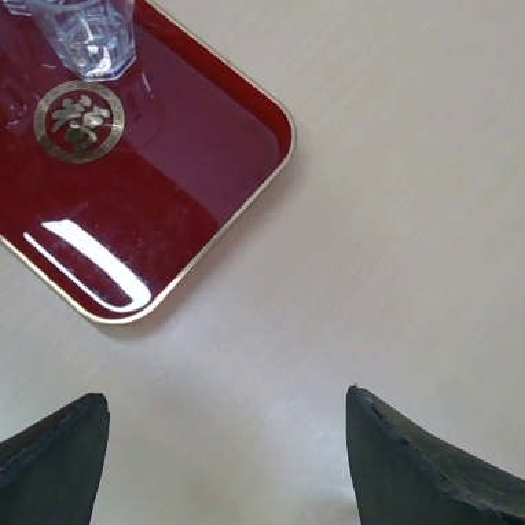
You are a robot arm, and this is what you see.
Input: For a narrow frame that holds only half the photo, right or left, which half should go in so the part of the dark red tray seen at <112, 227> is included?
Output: Left
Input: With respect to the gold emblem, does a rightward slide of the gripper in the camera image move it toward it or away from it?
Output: Away from it
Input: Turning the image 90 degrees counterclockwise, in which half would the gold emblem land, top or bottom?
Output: Bottom
